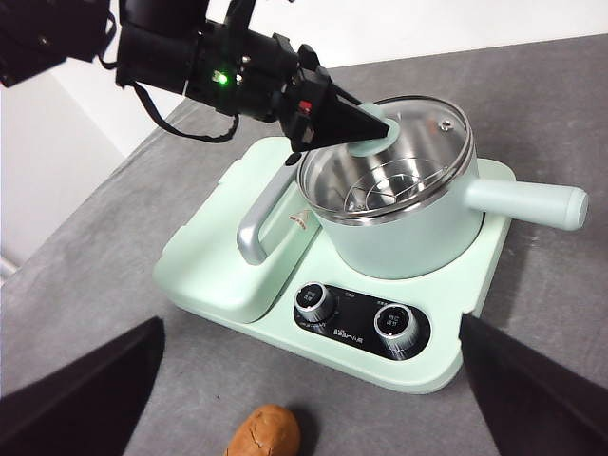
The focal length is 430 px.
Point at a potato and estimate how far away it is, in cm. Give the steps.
Position in the image: (263, 432)
Endpoints: (237, 429), (299, 429)
Size in pixels = 299 − 237 = 62 px
Physical size ≈ 5.4 cm
Distance = focal length × physical size / size in pixels = 430 × 5.4 / 62 = 37.5 cm
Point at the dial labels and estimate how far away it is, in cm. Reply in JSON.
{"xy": [349, 333], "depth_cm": 37.8}
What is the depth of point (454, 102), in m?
0.628
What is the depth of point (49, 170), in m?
1.420
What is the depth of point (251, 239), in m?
0.422
